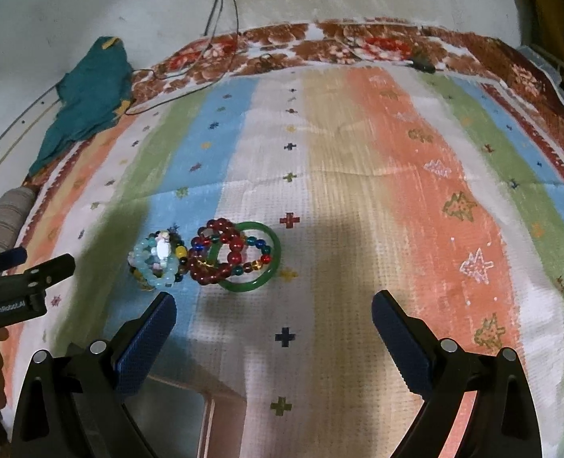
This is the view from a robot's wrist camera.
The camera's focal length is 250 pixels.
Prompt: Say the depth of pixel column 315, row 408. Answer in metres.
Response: 0.141 m

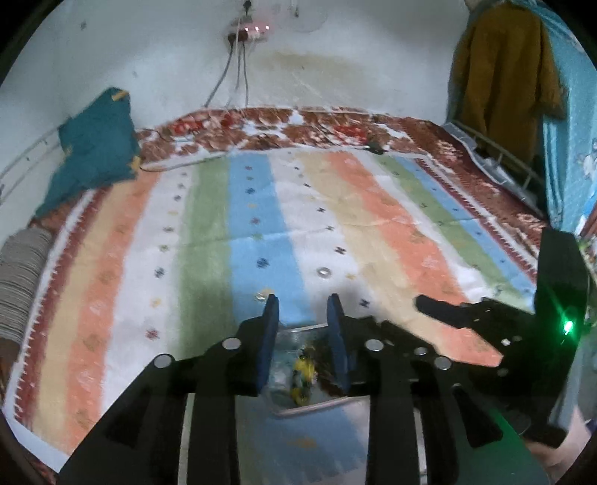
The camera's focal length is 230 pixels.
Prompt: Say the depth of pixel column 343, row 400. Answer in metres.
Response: 0.189 m

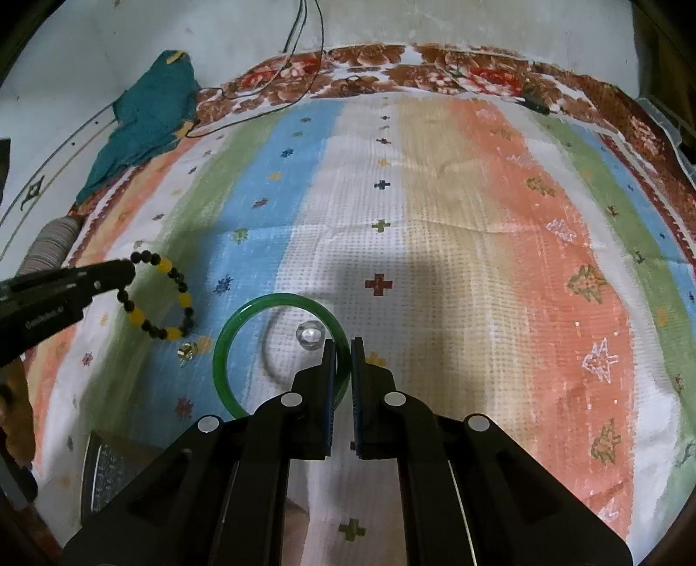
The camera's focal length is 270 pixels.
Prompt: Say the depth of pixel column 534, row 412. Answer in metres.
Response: 0.128 m

